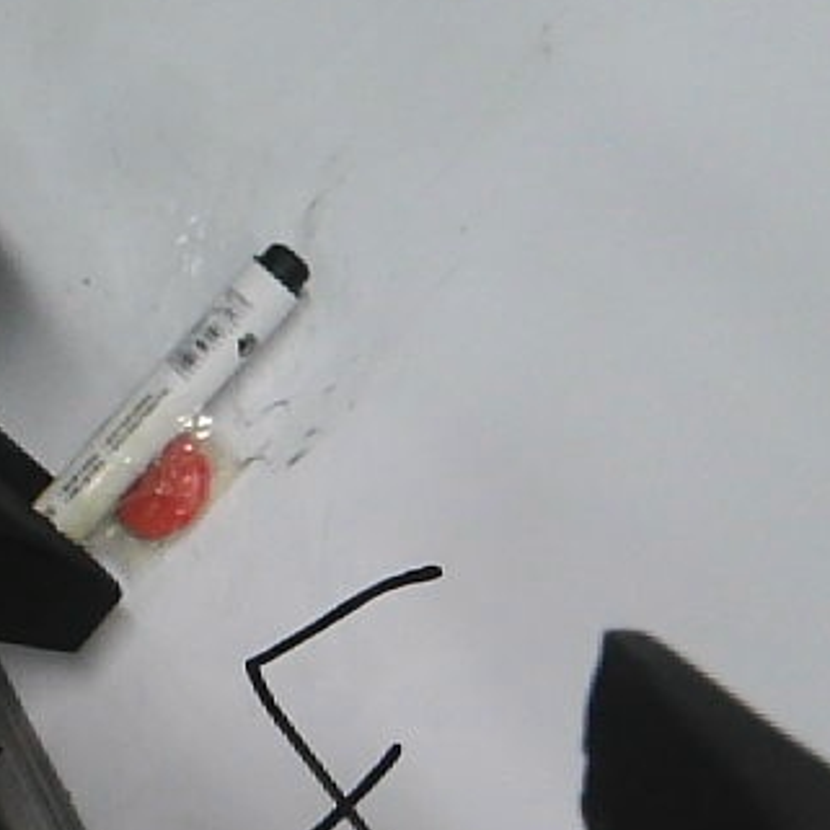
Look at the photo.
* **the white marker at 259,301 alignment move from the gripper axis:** 0.3 in to the right, 0.8 in down
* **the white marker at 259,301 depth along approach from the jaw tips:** 8.3 in
